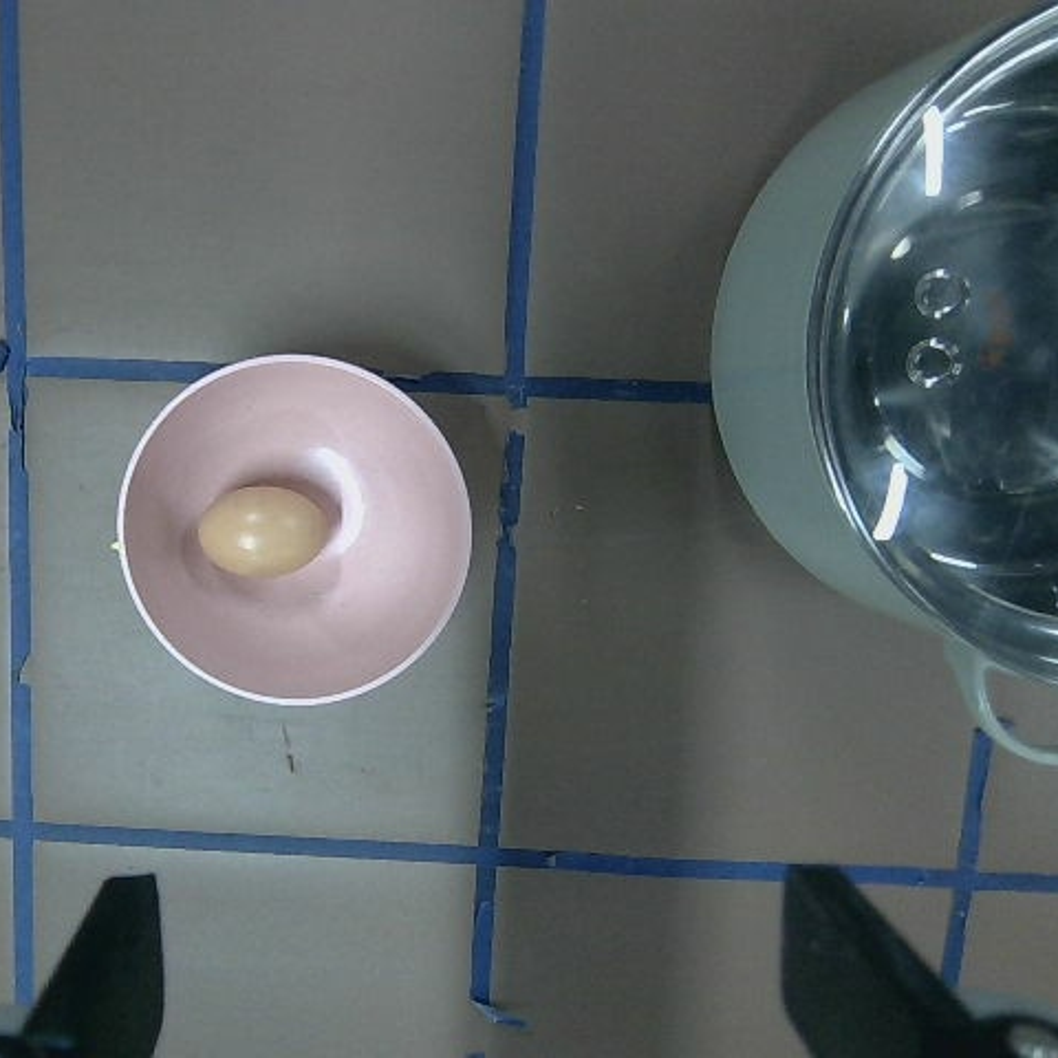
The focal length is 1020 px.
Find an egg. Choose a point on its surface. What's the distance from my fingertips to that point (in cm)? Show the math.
Where the fingertips would meet: pixel (464, 898), depth ≈ 16.0 cm
Egg: pixel (263, 530), depth ≈ 46.1 cm
Forward = object depth - fingertip depth = 46.1 - 16.0 = 30.1 cm
Right of the fingertips ≈ -6.9 cm
Down from the fingertips ≈ -5.7 cm
Straight-line distance = √(forward² + right² + down²) = √(30.1² + (-6.9)² + (-5.7)²) = 31.4 cm
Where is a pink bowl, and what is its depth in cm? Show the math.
Position in the image: (318, 428)
Edges: (117, 530), (470, 530)
Span in pixels = 470 - 117 = 353 px
Physical span ≈ 14.9 cm
Depth = focal length · physical span / span in pixels = 1020 · 14.9 / 353 = 43.1 cm
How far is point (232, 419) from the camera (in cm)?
46.4
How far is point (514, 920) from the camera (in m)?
0.523
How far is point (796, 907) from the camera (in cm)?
14.1
